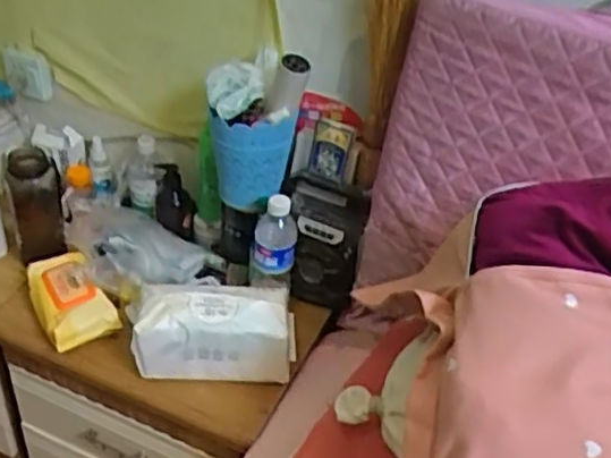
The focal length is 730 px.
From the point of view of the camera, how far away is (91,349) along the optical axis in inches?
42.01

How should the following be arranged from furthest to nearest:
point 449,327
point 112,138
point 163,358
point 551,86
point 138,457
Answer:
point 112,138 > point 138,457 > point 163,358 > point 551,86 > point 449,327

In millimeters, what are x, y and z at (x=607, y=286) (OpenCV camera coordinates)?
(291, 55, 725)

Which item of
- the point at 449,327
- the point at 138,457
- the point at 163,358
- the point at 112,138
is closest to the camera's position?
the point at 449,327

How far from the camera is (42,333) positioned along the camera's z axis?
3.542 ft

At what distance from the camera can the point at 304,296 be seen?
1199mm

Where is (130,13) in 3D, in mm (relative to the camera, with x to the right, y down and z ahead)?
(-290, -359, 1208)

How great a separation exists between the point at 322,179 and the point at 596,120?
0.390 metres

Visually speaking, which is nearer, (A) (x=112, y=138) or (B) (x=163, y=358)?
(B) (x=163, y=358)

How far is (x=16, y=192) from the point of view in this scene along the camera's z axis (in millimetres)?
1174

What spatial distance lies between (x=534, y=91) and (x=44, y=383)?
844mm

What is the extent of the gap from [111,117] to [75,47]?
135mm

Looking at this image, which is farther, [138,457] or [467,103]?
[138,457]

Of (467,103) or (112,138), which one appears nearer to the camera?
(467,103)

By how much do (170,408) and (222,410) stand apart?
0.243 feet

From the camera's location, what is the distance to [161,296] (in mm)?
1033

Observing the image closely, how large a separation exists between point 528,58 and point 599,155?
5.83 inches

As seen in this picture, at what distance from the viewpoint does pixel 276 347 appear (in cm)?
102.6

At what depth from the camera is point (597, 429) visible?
62.5cm

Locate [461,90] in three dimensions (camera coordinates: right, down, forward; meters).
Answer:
(0.198, -0.176, 0.942)

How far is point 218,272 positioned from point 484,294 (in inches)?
23.16

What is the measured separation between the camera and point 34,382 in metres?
1.157

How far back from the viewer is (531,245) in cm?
73.3
